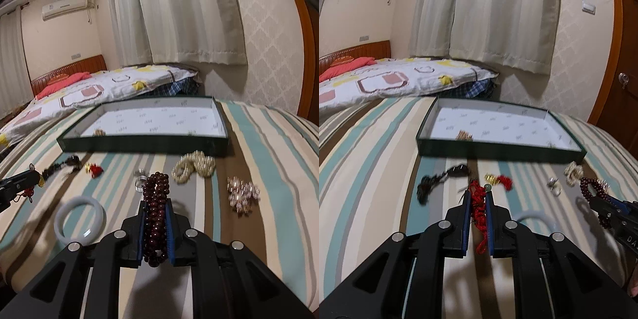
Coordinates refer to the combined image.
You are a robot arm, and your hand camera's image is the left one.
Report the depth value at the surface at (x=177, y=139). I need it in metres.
0.214 m
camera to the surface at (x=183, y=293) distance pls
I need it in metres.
0.085 m
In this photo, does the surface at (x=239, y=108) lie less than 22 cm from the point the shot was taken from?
no
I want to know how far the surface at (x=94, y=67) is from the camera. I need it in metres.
2.162 m
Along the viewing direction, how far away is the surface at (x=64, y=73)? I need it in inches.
74.6 in
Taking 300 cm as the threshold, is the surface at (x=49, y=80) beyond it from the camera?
no
